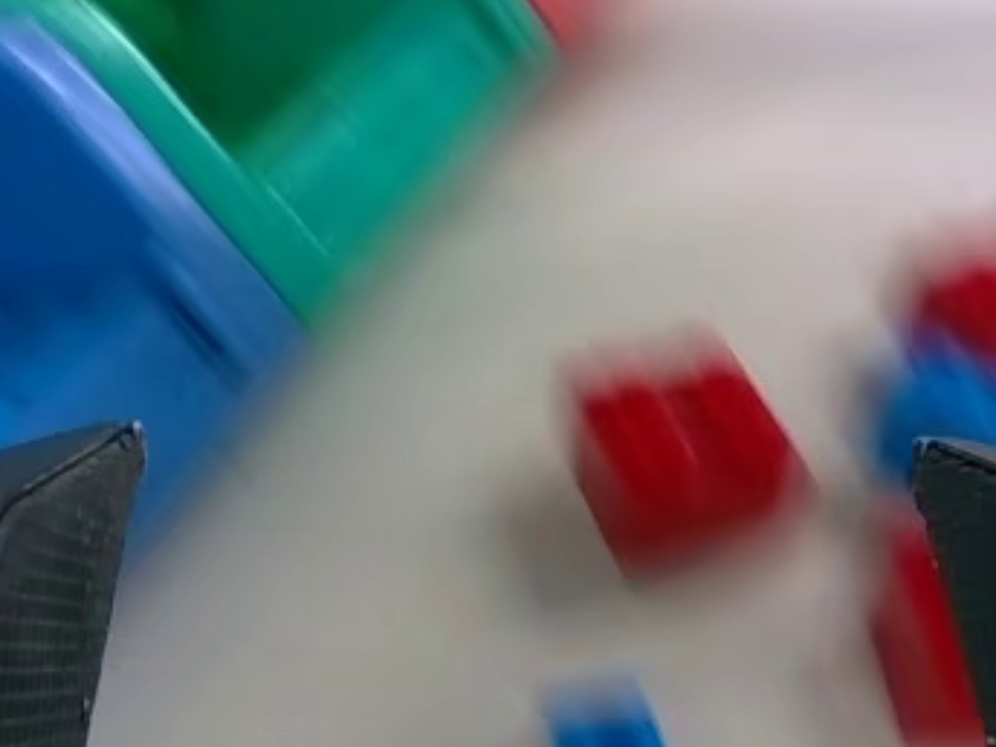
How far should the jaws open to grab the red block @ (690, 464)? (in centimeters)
3.6
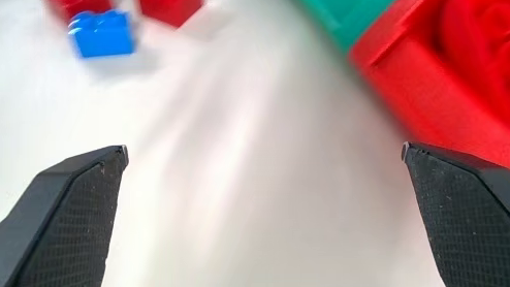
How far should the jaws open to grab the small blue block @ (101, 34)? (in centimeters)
3.2
